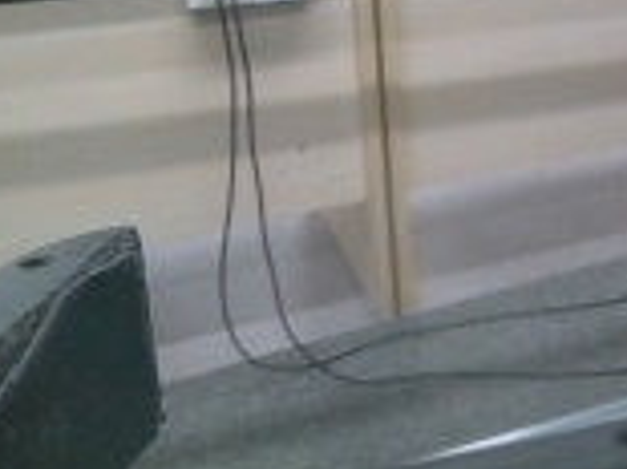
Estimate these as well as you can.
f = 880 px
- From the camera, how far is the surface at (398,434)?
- 1357 millimetres.
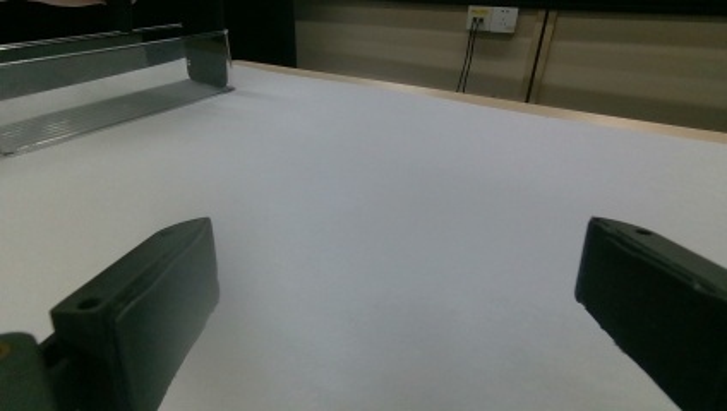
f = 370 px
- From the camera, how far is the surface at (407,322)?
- 177 millimetres.
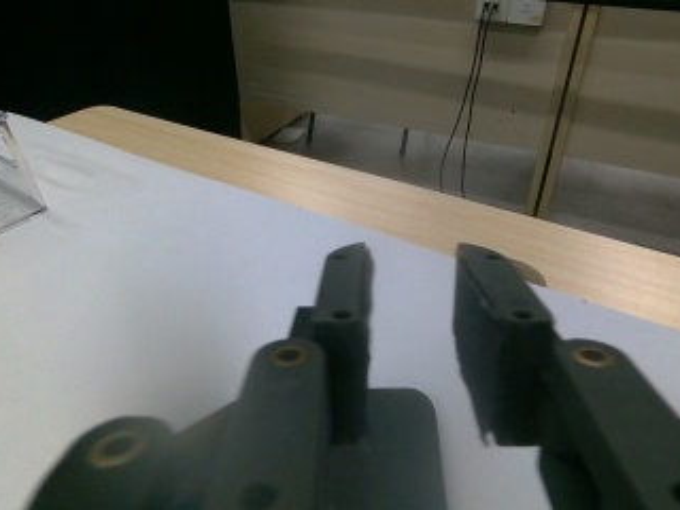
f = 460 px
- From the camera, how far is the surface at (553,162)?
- 1339 millimetres.
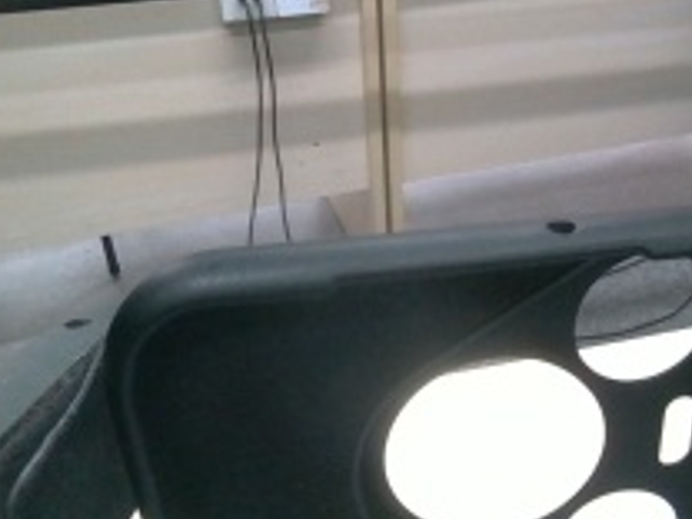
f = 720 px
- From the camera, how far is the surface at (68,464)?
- 71 millimetres.
